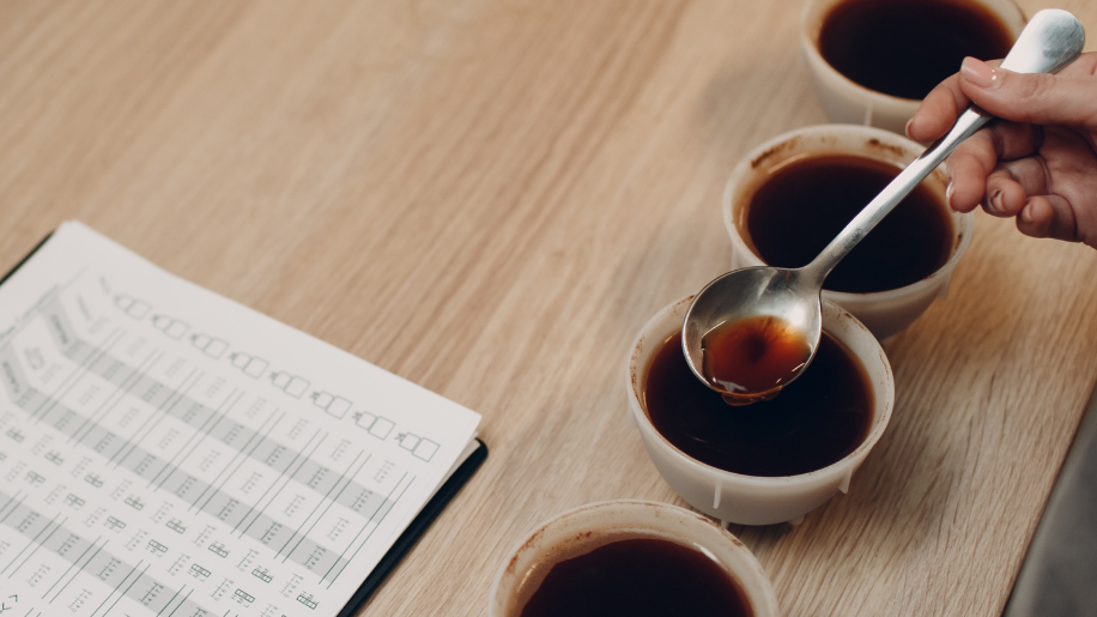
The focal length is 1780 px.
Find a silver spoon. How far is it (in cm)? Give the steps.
Pixel: (804, 285)
Endpoints: (703, 379), (1076, 22)
Span in pixels = √((1076 - 703)² + (379 - 22)²) = 516 px
Physical span ≈ 18.3 cm
Distance = focal length · physical span / span in pixels = 1780 · 18.3 / 516 = 63.1 cm
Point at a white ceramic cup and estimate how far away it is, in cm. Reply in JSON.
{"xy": [582, 542], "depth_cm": 59.1}
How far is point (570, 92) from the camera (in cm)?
76.7
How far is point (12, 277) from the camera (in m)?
0.728
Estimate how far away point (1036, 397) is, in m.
0.657
